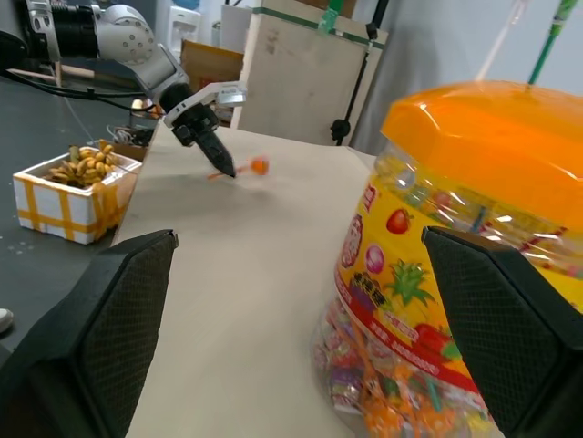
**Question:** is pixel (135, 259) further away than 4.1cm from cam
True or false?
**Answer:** True

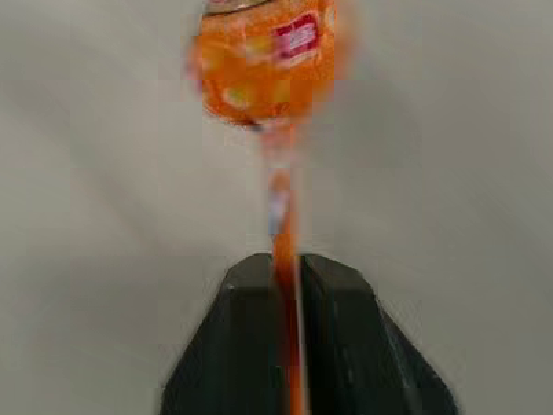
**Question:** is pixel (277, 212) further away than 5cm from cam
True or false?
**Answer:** True

